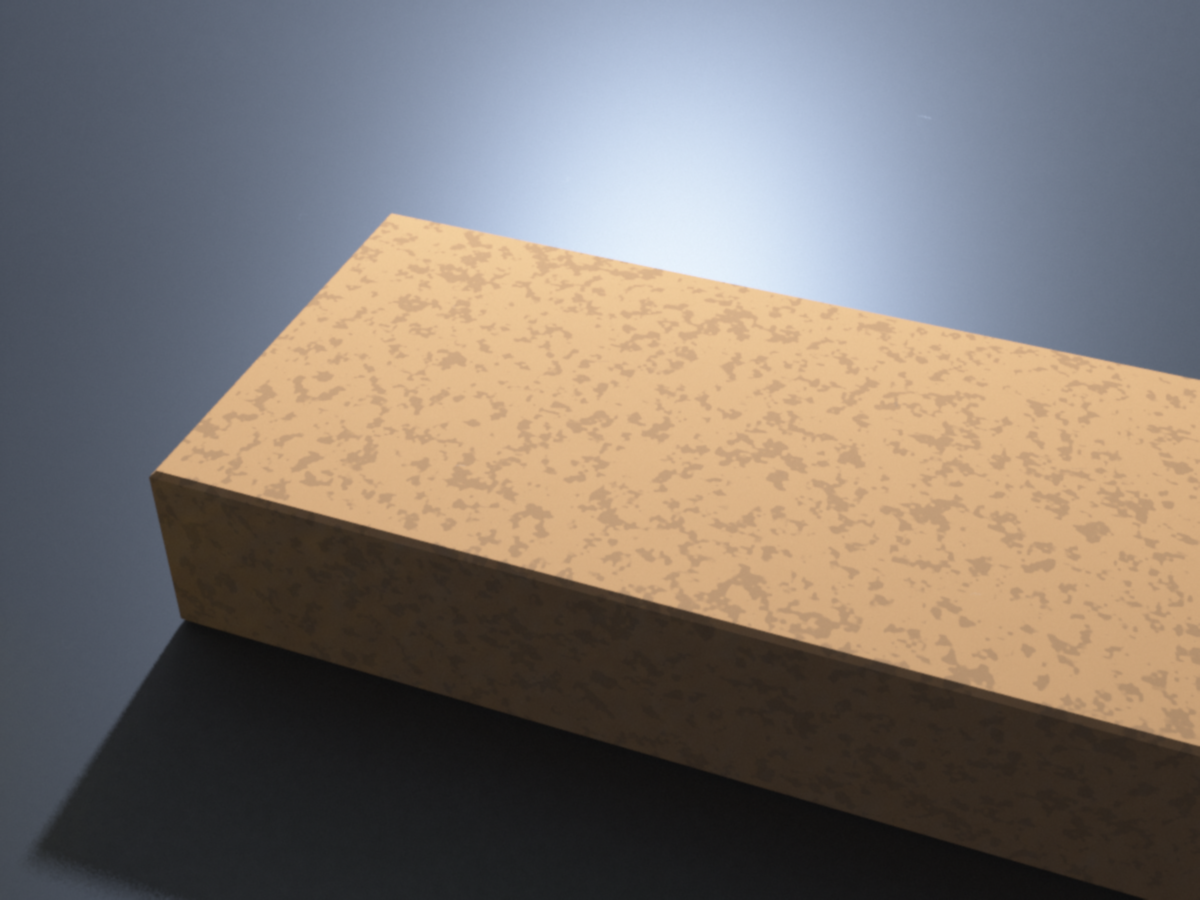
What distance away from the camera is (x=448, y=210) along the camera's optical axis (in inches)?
12.13

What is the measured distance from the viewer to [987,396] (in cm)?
21.4

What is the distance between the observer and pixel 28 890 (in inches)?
7.03

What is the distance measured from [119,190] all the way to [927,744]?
217mm

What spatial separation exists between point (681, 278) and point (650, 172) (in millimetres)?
93

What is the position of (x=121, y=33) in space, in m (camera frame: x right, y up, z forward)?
(-0.123, 0.107, 0.373)

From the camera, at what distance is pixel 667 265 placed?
11.55 inches

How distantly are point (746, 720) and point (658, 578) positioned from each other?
0.022 metres

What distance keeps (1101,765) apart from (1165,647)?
0.017m

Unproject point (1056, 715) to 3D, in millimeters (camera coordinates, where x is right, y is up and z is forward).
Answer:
(53, -31, 167)

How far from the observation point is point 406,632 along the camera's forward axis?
198 mm

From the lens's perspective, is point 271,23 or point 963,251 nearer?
point 963,251

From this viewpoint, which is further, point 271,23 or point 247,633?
point 271,23

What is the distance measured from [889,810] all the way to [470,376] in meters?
0.085

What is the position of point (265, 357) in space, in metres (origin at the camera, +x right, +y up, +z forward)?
(-0.050, 0.014, 0.217)

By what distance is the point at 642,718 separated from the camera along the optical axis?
0.192 metres

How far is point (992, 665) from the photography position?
0.565 feet

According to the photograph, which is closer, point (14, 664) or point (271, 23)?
point (14, 664)

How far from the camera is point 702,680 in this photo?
7.23 inches

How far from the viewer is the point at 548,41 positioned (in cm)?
37.6

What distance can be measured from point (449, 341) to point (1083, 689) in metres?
0.105

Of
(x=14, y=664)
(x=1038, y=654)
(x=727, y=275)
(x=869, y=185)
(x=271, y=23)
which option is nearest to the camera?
(x=1038, y=654)

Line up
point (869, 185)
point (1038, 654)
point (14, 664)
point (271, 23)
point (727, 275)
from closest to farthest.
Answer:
point (1038, 654) → point (14, 664) → point (727, 275) → point (869, 185) → point (271, 23)
